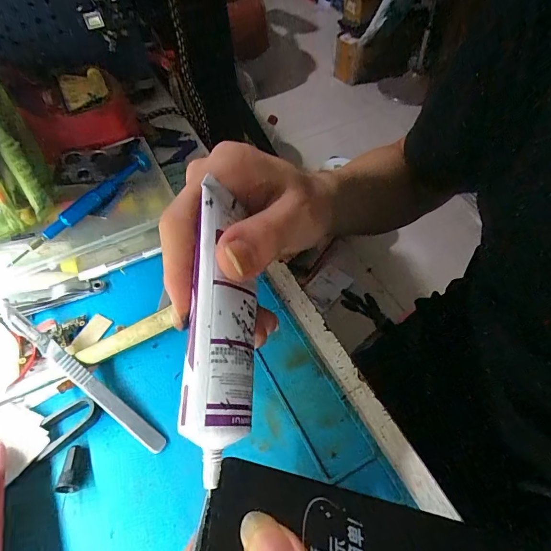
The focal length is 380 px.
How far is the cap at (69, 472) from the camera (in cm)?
19.9
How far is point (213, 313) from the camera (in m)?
0.153
